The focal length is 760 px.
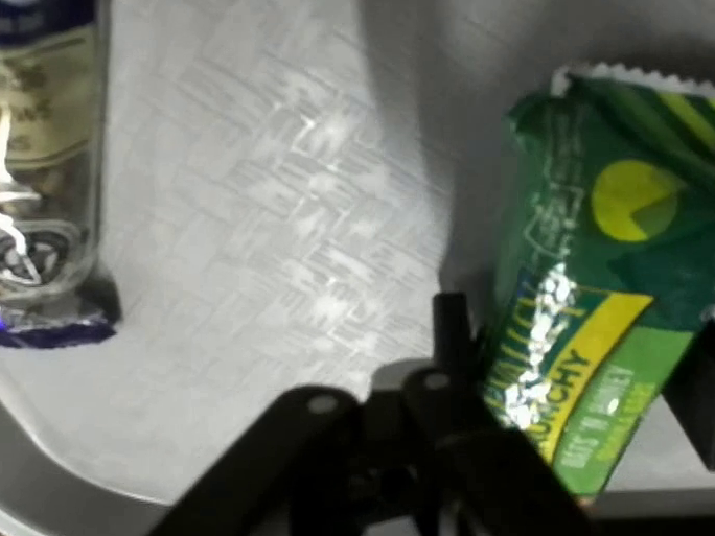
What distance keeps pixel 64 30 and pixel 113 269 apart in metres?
0.065

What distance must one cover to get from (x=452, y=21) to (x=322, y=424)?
6.9cm

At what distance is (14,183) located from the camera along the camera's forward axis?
14.1cm

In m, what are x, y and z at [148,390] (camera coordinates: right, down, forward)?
(-0.054, 0.032, 0.207)

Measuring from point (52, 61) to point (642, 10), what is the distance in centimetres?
9.6

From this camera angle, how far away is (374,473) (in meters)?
0.118

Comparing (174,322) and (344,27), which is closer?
(344,27)

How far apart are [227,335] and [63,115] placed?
7.1 centimetres

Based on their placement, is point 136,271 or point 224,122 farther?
point 136,271

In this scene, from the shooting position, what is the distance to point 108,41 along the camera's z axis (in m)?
0.136

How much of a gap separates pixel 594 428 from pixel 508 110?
2.55 inches

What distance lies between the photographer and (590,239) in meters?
0.125

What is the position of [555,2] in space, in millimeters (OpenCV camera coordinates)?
(32, -44, 122)

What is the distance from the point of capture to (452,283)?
0.550ft

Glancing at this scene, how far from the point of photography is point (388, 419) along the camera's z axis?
12.4 centimetres

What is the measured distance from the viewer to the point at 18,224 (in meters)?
0.148

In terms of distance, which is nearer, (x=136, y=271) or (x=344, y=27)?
(x=344, y=27)

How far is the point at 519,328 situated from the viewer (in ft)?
0.453

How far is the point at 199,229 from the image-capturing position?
166 millimetres

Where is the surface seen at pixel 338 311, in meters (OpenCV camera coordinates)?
(-0.004, 0.010, 0.178)

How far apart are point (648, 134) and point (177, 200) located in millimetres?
94

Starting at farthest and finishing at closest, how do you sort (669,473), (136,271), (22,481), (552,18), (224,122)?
1. (22,481)
2. (669,473)
3. (136,271)
4. (224,122)
5. (552,18)

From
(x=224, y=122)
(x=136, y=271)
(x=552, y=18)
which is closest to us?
(x=552, y=18)
